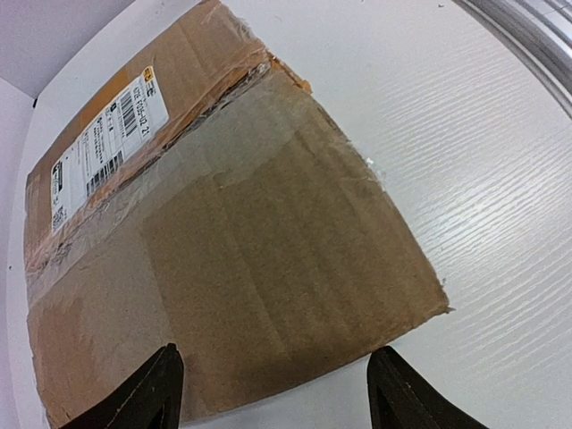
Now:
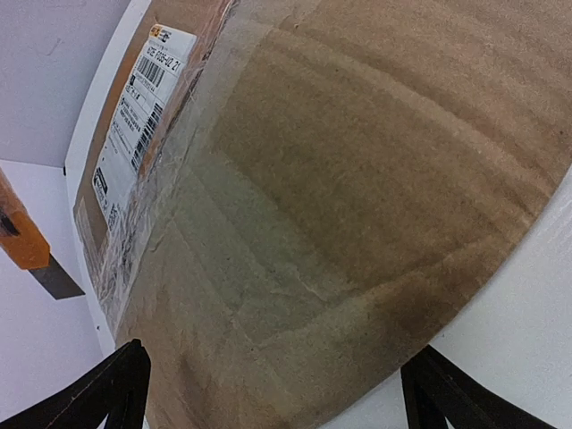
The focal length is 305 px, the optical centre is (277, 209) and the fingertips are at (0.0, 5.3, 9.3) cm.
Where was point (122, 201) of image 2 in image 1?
[69, 211]
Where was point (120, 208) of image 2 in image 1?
[66, 214]
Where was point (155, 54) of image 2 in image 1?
[138, 100]
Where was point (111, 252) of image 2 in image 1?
[48, 243]
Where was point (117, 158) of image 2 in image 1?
[77, 169]
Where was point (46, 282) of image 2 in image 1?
out of view
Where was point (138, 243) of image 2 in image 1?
[71, 256]
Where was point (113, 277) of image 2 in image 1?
[44, 263]
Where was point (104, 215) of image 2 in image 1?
[51, 208]
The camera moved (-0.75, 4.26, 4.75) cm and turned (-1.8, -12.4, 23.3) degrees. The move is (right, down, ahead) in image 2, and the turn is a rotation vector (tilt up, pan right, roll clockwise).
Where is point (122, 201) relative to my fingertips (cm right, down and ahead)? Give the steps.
Same point in image 1: (69, 211)
Lens distortion: too large to triangulate
Depth by eye ≈ 16.9 cm
Right of the camera ≈ -9.4 cm
Down from the camera ≈ -0.5 cm
Offset = (right, down, depth) - fingertips = (-9.4, -0.5, 16.9) - (0.0, 5.3, 9.3) = (-9.4, -5.8, 7.6) cm
Is that point where the fingertips would close? no
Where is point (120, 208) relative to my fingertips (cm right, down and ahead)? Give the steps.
Same point in image 1: (66, 214)
Lens distortion: too large to triangulate
Depth by eye ≈ 17.0 cm
Right of the camera ≈ -9.6 cm
Down from the camera ≈ 0.0 cm
Offset = (right, down, depth) - fingertips = (-9.6, 0.0, 17.0) - (0.0, 5.3, 9.3) = (-9.6, -5.3, 7.7) cm
Is that point where the fingertips would close? no
